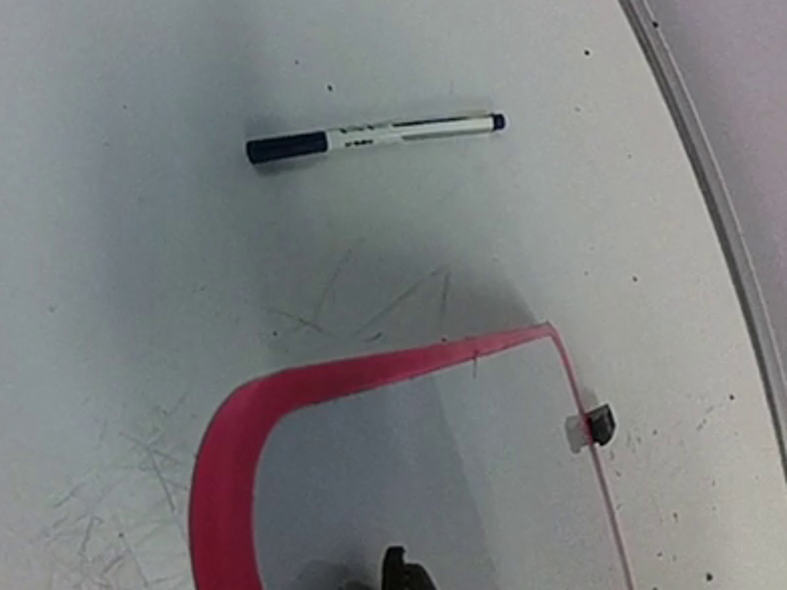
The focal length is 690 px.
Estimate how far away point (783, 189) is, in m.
0.337
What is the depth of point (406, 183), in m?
0.365
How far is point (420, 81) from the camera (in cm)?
38.2
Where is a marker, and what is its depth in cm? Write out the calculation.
Position in the image: (352, 137)
Edges: (248, 152), (505, 117)
Apparent span = sqrt((505 - 248)**2 + (152 - 117)**2) = 259 px
Real span ~ 14.3 cm
Depth = focal length * real span / apparent span = 690 * 14.3 / 259 = 38.1 cm
